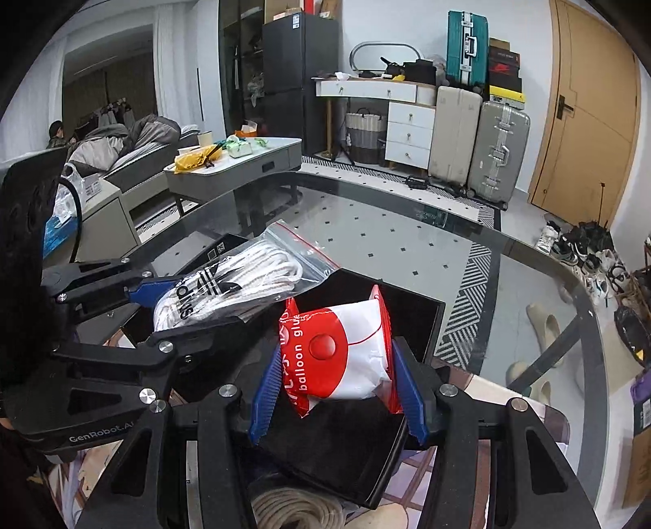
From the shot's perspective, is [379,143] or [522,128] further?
[379,143]

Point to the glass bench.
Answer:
(407, 244)

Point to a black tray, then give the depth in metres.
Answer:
[418, 321], 0.143 metres

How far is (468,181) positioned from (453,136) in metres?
0.343

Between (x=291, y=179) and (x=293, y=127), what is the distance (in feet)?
6.034

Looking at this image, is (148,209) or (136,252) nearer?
(136,252)

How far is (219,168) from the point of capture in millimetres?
868

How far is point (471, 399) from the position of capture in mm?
69

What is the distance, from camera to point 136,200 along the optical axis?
1.204 metres

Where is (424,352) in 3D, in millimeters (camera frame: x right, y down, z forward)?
(48, 39, 128)

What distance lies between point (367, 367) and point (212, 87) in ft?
11.197

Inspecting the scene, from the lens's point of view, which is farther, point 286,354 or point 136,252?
point 136,252

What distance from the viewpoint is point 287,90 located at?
1702mm

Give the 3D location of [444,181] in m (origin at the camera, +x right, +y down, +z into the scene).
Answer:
(0.786, -0.737, 1.611)

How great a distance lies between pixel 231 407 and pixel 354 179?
68.79 inches

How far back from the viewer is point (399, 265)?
12.69 inches

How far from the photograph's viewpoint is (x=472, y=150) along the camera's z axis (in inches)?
52.81

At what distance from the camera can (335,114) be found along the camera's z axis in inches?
75.81

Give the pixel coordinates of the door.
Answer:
(585,106)

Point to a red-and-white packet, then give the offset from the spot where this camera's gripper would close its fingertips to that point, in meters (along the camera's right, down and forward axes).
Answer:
(342, 354), offset (0.001, -0.004, -0.021)

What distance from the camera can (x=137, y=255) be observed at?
0.313 metres
